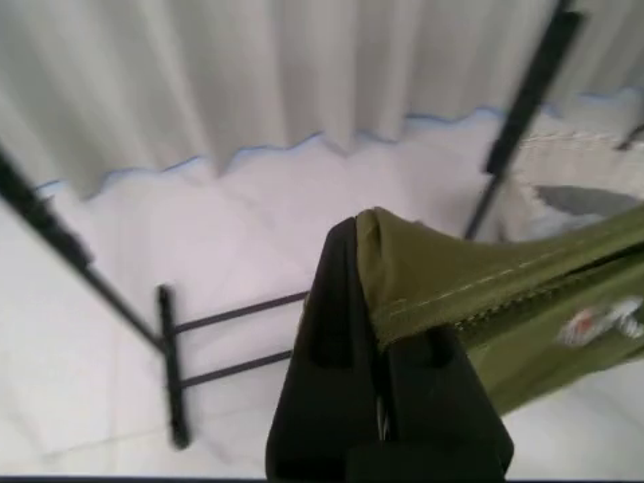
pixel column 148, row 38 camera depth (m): 1.088
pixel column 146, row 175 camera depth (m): 1.412
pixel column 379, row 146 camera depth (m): 1.476
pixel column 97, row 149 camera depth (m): 1.322
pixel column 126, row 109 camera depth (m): 1.213
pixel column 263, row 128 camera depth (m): 1.391
